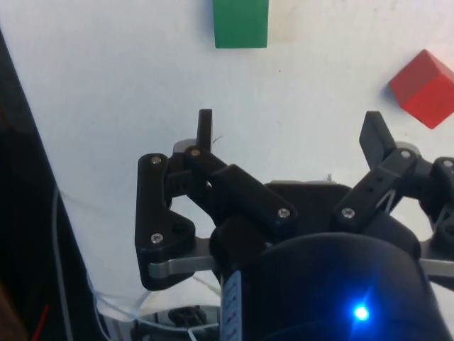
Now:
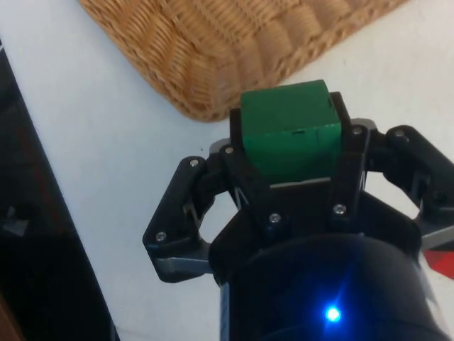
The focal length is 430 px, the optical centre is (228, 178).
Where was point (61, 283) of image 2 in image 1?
[8, 181]
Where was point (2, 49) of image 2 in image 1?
out of view
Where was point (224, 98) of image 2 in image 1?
out of view
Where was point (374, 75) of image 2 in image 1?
out of view
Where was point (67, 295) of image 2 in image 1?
[15, 194]
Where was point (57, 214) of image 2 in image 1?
[3, 106]
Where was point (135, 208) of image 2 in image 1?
[81, 24]
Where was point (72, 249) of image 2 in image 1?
[20, 145]
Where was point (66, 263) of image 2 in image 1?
[13, 160]
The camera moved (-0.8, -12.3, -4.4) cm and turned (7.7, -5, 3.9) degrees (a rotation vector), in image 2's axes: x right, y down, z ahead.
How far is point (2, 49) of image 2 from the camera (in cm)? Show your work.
In image 1: out of view, so can't triangulate
Depth by eye ≈ 43.1 cm
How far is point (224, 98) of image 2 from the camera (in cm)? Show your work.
In image 1: out of view, so can't triangulate
Depth by eye ≈ 37.7 cm
